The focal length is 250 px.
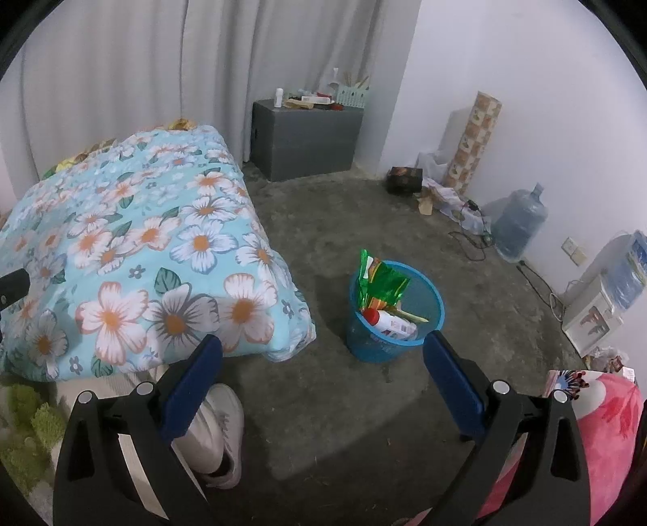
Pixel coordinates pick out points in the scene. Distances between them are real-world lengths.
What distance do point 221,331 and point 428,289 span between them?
0.601m

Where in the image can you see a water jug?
(520,223)

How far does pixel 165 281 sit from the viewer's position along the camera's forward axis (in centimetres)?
19.5

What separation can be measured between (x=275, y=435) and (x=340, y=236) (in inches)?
31.94

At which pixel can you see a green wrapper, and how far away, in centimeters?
[382,283], 67.3 centimeters

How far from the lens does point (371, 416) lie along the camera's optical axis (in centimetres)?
61.1

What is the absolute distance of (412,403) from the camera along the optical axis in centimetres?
64.6

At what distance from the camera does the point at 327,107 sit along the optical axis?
1180mm

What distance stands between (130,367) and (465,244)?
144.5 centimetres

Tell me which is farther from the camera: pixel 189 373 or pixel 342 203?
pixel 342 203

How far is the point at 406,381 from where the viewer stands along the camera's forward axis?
0.694 meters

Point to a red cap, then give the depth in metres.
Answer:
[371, 316], 0.586 metres

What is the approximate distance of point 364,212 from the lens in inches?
49.01

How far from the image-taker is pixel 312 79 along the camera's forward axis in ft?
4.077

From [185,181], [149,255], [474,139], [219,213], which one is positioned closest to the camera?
[149,255]

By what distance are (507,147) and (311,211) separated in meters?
1.314

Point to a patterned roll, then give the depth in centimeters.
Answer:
(471,142), 119.5 centimeters

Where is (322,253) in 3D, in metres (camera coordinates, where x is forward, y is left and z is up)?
(0.994, -0.004, 0.062)

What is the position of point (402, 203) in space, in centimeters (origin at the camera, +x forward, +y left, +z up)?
(138.6, -47.2, 38.6)

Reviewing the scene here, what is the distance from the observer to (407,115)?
1.279 m

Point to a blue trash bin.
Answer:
[427, 327]

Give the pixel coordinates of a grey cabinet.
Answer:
(307, 138)

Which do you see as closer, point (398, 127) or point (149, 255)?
point (149, 255)
